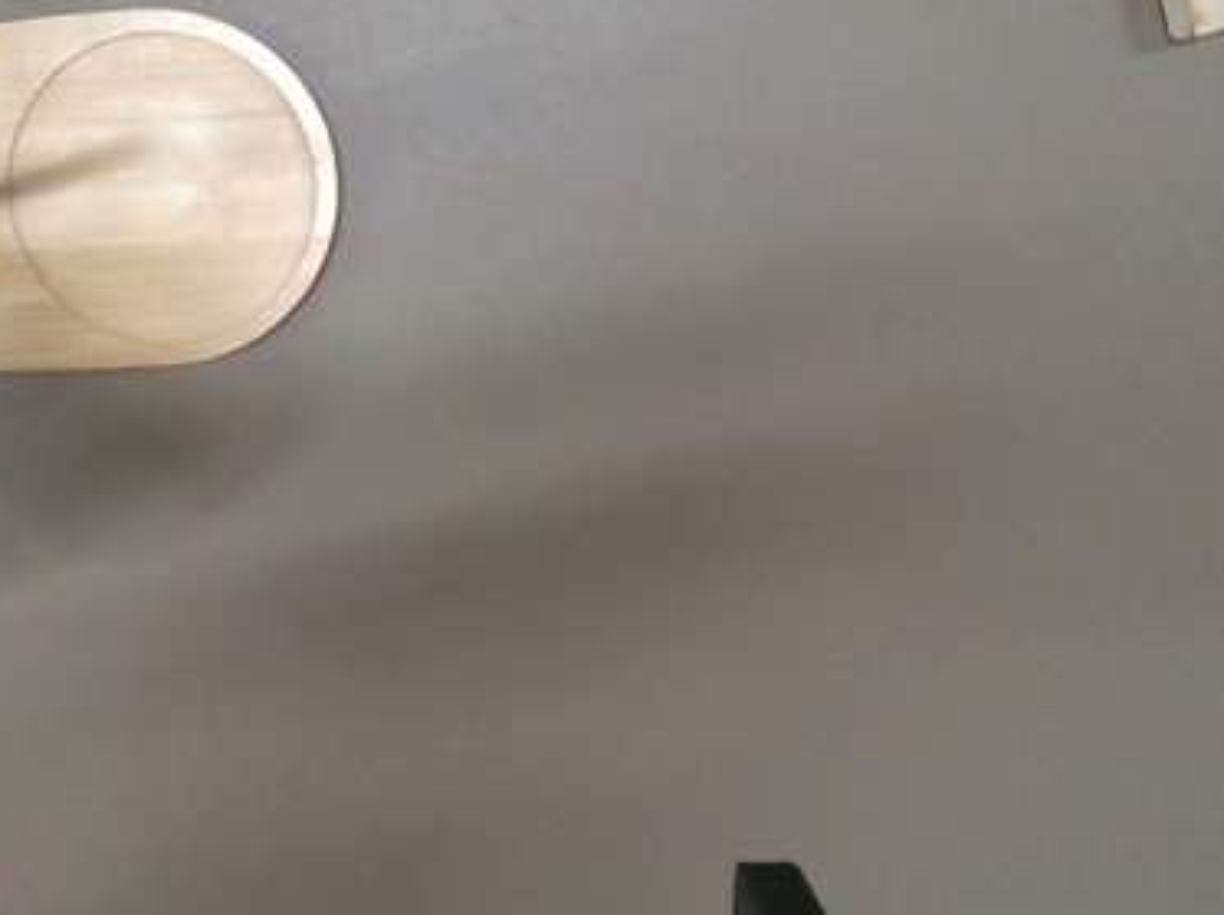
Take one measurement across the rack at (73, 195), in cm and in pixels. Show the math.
True size ~ 13.2 cm
Opposite edges: (28, 20), (38, 368)
Size in pixels = sqrt((38 - 28)**2 + (368 - 20)**2) = 348 px
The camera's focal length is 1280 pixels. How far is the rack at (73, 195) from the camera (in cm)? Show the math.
Distance = focal length * true size / size in pixels = 1280 * 13.2 / 348 = 48.6 cm
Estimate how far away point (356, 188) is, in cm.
49.7
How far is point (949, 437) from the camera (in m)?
0.515
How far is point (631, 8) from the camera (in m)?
0.486
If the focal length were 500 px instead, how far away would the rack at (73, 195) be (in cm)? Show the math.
Distance = focal length * true size / size in pixels = 500 * 13.2 / 348 = 19.0 cm
